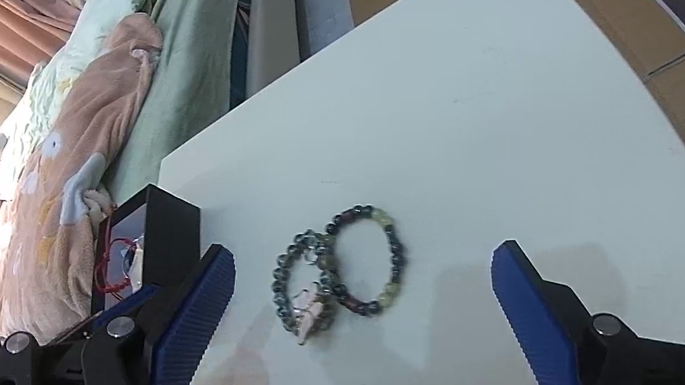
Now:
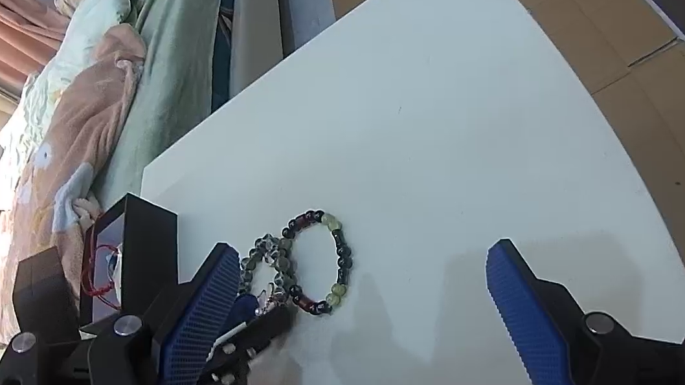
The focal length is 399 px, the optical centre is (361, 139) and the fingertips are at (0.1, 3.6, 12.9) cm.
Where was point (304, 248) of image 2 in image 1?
[350, 245]
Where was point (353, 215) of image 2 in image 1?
[407, 211]
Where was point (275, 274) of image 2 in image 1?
[319, 273]
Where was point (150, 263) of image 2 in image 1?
[172, 259]
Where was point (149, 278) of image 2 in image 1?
[171, 275]
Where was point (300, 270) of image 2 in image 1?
[346, 268]
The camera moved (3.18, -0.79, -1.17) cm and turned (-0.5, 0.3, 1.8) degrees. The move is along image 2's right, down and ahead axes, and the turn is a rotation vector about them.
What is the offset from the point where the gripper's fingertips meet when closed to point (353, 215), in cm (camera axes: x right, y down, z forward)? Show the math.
Match in image 1: (407, 211)
Lens distortion: small
With the camera's turn undone = (407, 211) rotated by (0.5, -0.3, -1.8) degrees = (407, 206)
Disparity in x = 407 - 353 = 54 px
Pixels from centre = 407 - 361 = 46 px
Depth = (focal length * move right - pixels from centre * move ahead) / disparity = (399 * 3.18 - 46 * (-1.17)) / 54 = (1268.82 - (-53.82)) / 54 = 1322.64 / 54 = 24.5 cm
Right of the camera = (x - centre x) * depth / focal length = (353 - 361) * 24.5 / 399 = -0.5 cm
Down from the camera = (y - centre y) * depth / focal length = (215 - 139) * 24.5 / 399 = 4.7 cm
From the fingertips = (right, down, depth) - fingertips = (-0.5, 4.7, 24.5) - (0.1, 3.6, 12.9) = (-0.6, 1.1, 11.6) cm
Between the fingers? no
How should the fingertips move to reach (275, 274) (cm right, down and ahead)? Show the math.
Match in image 1: (319, 273)
Lens distortion: too large to triangulate
Depth by eye ~ 26.2 cm
Right of the camera ~ -6.0 cm
Down from the camera ~ 9.4 cm
From the fingertips = (right, down, depth) - fingertips = (-6.0, 9.4, 26.2) - (0.1, 3.6, 12.9) = (-6.1, 5.8, 13.3) cm
Between the fingers? no
